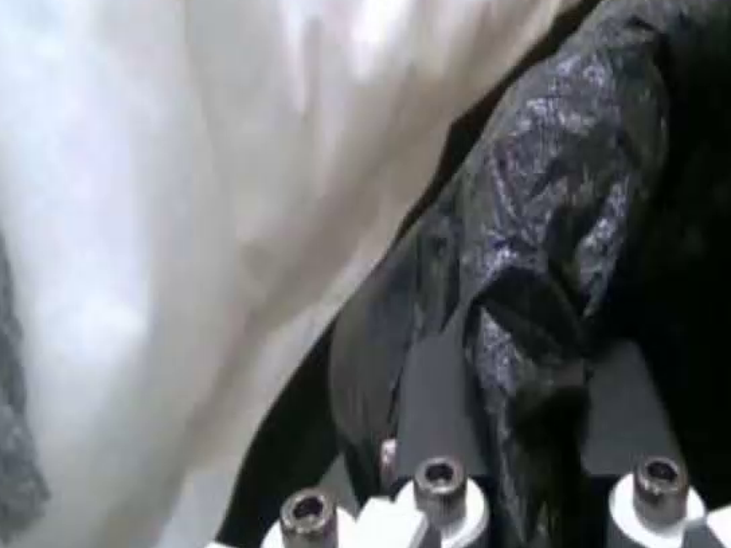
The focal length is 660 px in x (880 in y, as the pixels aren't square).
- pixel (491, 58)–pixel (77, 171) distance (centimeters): 35.8
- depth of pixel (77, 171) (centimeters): 23.6
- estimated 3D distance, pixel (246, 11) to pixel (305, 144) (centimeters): 5.4
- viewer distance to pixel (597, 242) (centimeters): 11.4
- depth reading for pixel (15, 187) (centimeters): 22.0
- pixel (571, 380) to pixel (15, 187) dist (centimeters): 18.4
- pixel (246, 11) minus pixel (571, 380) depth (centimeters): 20.3
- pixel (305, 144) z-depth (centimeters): 33.6
